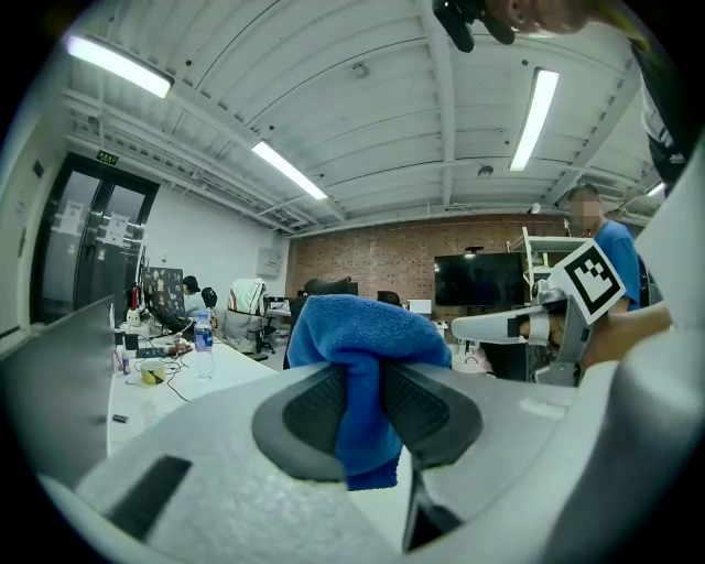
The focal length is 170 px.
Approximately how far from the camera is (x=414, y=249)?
9.402 ft

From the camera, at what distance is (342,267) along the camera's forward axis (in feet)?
11.097

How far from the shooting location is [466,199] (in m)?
2.603

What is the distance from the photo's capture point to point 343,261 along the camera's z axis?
3389mm

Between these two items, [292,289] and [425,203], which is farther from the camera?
[292,289]

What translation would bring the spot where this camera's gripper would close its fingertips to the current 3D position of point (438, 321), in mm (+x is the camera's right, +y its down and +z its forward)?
(1288, 631, 2390)

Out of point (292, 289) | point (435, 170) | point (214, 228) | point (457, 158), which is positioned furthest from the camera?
point (292, 289)

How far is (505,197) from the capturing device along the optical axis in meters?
2.288

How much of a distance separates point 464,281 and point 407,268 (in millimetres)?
1013

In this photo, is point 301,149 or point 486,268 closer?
point 301,149

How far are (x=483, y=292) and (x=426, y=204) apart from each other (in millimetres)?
1876

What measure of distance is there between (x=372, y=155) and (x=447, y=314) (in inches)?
101.71

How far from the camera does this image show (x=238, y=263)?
2959 mm

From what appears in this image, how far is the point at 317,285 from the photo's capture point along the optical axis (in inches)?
44.75

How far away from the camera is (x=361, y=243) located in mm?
3286

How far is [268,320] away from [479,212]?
4.338 m

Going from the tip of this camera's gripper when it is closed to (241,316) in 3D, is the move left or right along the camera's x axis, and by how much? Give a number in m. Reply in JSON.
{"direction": "left", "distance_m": 1.263}

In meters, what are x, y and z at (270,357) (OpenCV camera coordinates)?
(-1.438, 1.290, 2.399)

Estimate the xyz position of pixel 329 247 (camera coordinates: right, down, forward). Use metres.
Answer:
(-0.621, -0.686, 3.566)

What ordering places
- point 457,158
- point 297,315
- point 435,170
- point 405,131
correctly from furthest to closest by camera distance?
point 435,170 > point 457,158 > point 405,131 > point 297,315

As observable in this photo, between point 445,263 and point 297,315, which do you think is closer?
point 297,315

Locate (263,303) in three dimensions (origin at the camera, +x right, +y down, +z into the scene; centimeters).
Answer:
(-109.5, 28.7, 177.2)

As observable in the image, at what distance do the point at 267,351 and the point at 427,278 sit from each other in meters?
3.062

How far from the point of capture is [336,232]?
3.561 m

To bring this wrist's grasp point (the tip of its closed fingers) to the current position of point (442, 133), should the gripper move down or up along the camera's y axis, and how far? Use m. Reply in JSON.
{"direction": "up", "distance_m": 1.670}

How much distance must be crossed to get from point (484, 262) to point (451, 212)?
1.102 metres

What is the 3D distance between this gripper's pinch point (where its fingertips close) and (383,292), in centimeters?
197.3
